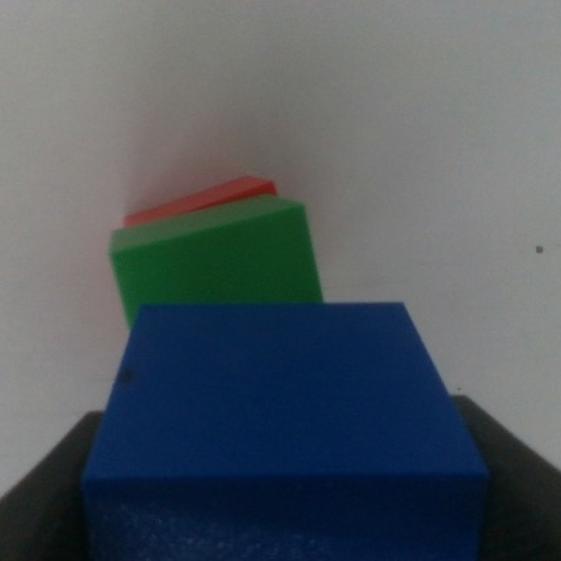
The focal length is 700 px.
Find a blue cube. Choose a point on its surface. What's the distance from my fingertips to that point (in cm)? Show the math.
Where the fingertips would meet: at (291, 454), depth ≈ 11.9 cm
Blue cube: at (285, 413), depth ≈ 11.1 cm
Ahead = object depth - fingertip depth = 11.1 - 11.9 = -0.8 cm
Right of the fingertips ≈ -0.1 cm
Down from the fingertips ≈ -0.8 cm
Total distance = sqrt(ahead^2 + right^2 + down^2) = sqrt((-0.8)^2 + (-0.1)^2 + (-0.8)^2) = 1.1 cm
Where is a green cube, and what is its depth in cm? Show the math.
Location: (215, 268)
Opposite edges: (113, 269), (310, 246)
Size in the image = sqrt((310 - 113)^2 + (269 - 246)^2) = 198 px
True size ≈ 5.0 cm
Depth = focal length * true size / size in the image = 700 * 5.0 / 198 = 17.7 cm
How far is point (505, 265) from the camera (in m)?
0.286
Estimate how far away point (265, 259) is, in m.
0.179
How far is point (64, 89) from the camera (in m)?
0.244
